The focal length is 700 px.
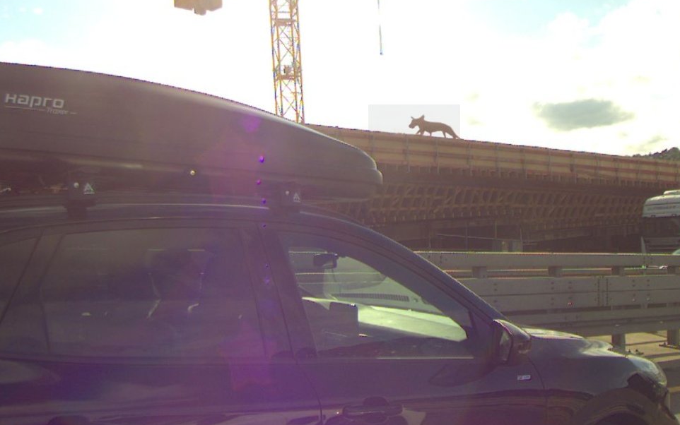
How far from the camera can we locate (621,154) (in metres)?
38.4

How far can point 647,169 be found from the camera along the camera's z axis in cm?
3995

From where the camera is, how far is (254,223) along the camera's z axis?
2.37 metres

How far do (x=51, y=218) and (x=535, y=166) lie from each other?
1324 inches

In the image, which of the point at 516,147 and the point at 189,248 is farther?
the point at 516,147

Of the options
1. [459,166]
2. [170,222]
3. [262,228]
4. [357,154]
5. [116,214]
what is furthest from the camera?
[459,166]

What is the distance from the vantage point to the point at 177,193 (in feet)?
8.18

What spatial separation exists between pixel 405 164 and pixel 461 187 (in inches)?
338

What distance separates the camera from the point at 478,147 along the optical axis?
105ft

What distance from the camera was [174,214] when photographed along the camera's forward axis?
2272mm

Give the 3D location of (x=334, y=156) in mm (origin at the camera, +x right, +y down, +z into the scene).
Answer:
(-275, -2067, 26950)

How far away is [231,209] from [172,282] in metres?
0.30

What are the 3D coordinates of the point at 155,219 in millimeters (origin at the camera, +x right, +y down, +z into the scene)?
(-585, 20, 2151)

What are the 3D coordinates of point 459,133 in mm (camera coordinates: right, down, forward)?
(5129, -3278, 31316)

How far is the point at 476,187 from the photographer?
34753 millimetres

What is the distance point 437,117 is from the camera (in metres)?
30.6

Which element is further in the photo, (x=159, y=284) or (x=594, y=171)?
(x=594, y=171)

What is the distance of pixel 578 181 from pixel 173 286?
125ft

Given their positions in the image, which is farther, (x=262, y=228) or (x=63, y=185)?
(x=262, y=228)

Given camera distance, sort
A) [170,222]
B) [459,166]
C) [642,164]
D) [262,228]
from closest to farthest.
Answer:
[170,222] < [262,228] < [459,166] < [642,164]

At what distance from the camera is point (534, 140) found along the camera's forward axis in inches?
1357

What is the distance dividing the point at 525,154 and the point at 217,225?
3289cm

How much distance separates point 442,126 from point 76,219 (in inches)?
1152
